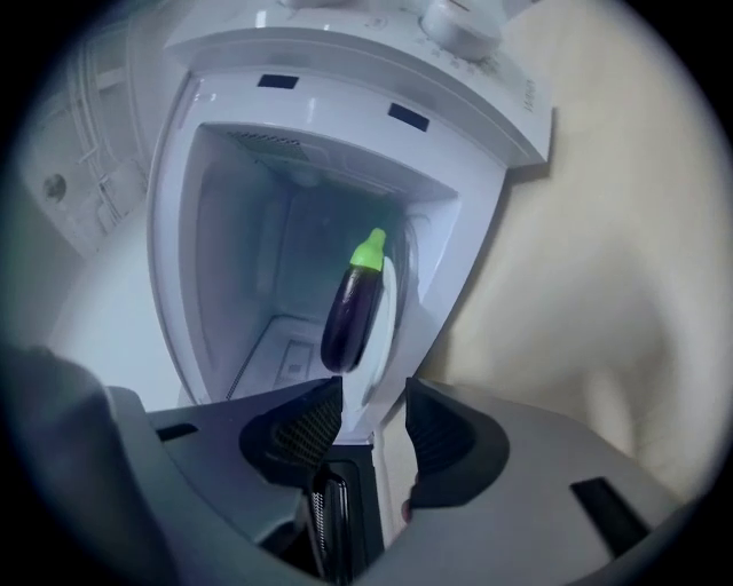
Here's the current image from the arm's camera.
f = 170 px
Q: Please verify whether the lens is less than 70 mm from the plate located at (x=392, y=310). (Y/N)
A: N.
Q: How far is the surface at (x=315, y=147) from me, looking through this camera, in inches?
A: 3.7 in.
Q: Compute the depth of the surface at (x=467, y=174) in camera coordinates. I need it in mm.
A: 95 mm.
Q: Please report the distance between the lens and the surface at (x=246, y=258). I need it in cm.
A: 21.0 cm.
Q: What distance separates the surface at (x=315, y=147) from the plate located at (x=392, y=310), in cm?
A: 12.9 cm.
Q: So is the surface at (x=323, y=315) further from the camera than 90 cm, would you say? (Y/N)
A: N.
